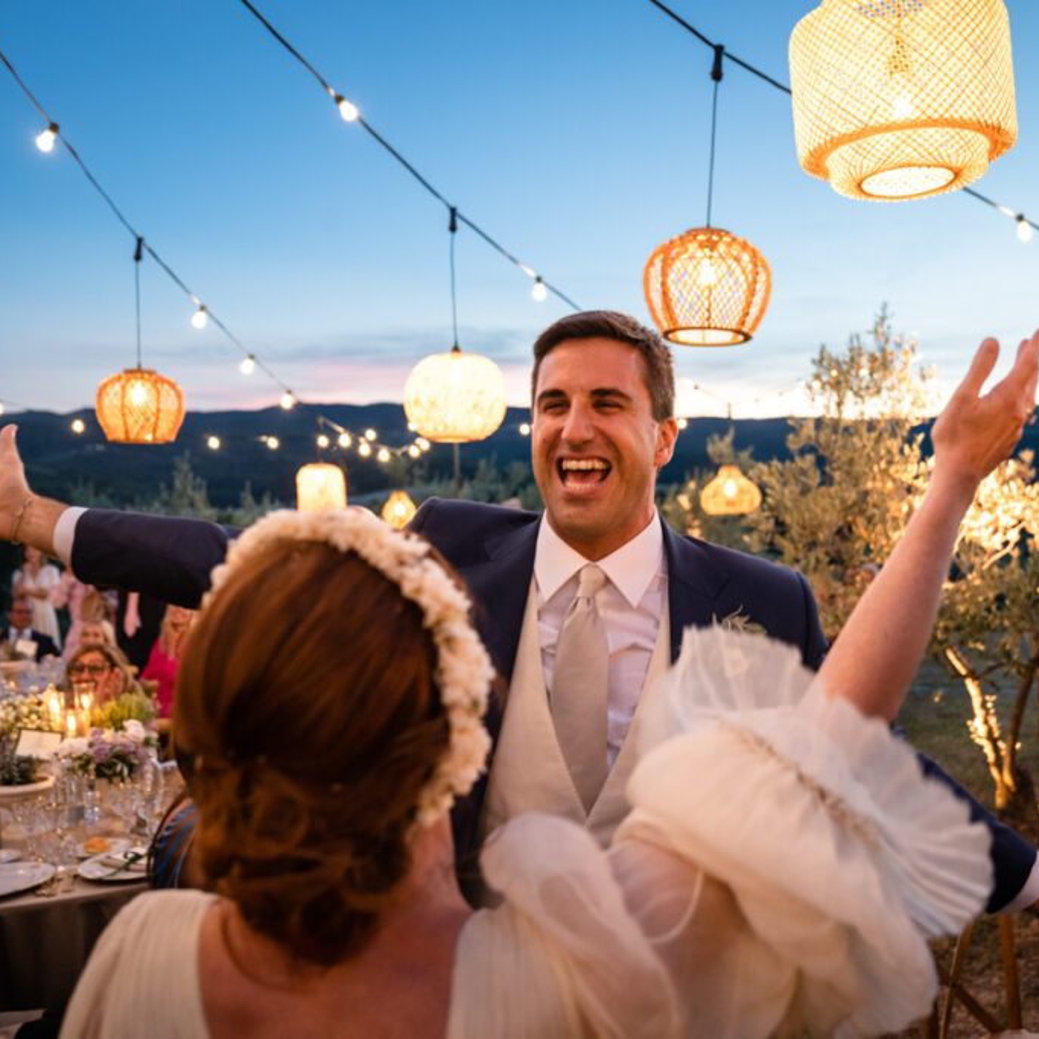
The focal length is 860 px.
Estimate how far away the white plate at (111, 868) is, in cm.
303.0
